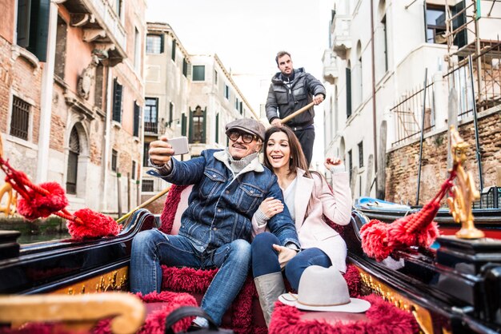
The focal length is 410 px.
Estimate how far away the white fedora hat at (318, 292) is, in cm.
120.1
